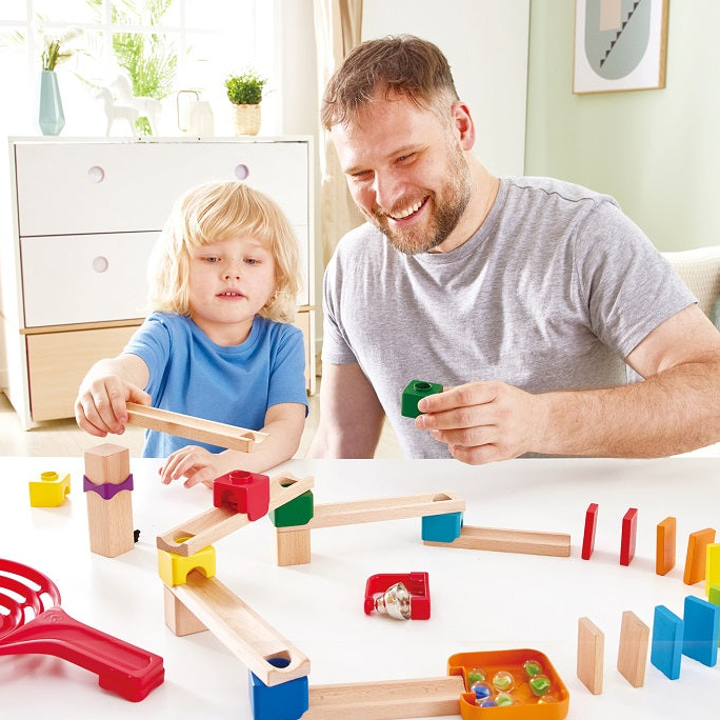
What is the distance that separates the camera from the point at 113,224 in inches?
140

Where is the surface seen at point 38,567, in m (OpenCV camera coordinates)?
(-0.31, 0.20, 0.94)

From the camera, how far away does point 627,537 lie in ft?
3.15

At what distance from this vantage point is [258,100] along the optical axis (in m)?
3.95

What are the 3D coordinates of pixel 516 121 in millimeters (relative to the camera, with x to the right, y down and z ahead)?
(734, -1120, 4682)

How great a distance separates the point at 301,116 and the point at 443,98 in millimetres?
3083

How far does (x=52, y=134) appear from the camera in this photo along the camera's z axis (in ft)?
12.3

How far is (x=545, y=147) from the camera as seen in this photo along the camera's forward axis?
4548 mm

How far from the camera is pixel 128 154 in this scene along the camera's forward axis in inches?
140

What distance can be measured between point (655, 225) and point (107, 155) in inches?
82.7

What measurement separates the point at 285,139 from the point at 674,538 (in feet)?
10.3

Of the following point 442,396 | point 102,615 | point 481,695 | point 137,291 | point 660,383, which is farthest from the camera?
point 137,291

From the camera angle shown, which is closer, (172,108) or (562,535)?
(562,535)

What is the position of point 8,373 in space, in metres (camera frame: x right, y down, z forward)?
(-1.36, 0.05, 3.79)

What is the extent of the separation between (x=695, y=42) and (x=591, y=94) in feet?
2.04

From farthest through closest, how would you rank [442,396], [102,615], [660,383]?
[660,383] > [442,396] > [102,615]

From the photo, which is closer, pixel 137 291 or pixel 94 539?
pixel 94 539

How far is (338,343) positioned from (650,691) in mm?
1005

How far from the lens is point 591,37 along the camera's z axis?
4124mm

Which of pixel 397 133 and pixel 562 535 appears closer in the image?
pixel 562 535

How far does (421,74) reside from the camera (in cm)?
142

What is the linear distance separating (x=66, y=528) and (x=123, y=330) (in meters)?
2.74

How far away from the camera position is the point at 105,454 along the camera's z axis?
3.21 ft
